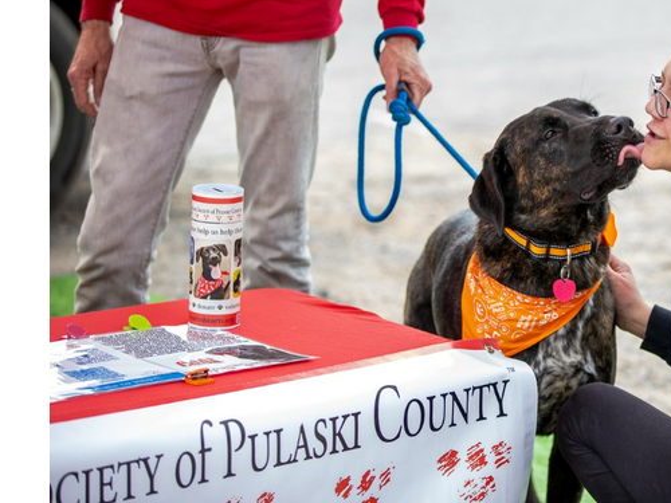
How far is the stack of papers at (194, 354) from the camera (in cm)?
365.4
